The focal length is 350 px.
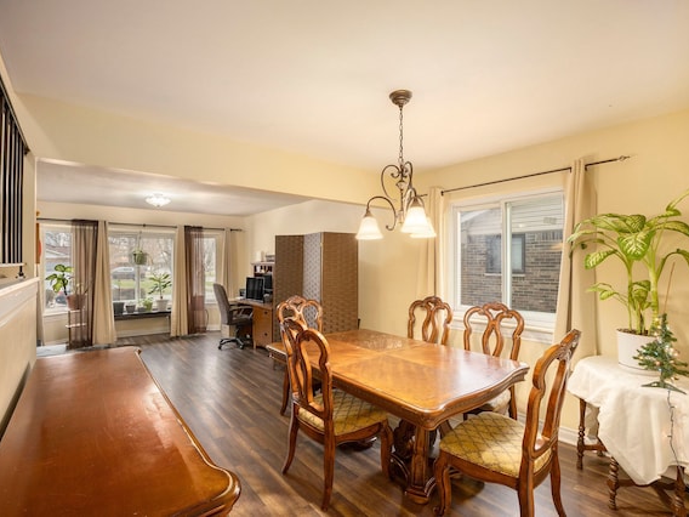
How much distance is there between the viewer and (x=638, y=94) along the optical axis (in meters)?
2.13

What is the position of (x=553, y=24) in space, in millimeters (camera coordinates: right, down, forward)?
(904, -1009, 1505)

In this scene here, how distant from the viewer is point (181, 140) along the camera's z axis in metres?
2.73

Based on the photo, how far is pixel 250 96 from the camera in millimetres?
2180

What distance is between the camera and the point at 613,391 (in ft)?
6.90

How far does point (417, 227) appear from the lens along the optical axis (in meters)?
2.10

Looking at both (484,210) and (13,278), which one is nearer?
(13,278)

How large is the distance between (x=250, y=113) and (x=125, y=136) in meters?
0.92

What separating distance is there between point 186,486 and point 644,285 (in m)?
2.80

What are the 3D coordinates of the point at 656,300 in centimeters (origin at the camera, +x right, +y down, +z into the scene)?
(201, 27, 224)

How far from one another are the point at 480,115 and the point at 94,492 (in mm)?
2728

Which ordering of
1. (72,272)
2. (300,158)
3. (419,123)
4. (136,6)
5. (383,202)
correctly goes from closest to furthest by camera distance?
1. (136,6)
2. (419,123)
3. (300,158)
4. (383,202)
5. (72,272)

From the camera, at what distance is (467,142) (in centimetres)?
301

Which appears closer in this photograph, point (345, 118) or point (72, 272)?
point (345, 118)

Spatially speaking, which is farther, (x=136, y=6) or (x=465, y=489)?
(x=465, y=489)

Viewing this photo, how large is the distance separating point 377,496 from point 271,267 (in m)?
4.41

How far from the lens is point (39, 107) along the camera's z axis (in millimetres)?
2209

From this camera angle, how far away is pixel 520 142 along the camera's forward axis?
2995 mm

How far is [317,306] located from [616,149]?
2.75 m

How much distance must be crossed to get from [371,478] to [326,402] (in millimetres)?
765

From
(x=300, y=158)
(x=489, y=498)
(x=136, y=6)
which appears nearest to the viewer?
(x=136, y=6)

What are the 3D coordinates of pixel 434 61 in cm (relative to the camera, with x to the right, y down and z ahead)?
(46, -100, 178)

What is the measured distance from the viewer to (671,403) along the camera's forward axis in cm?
189
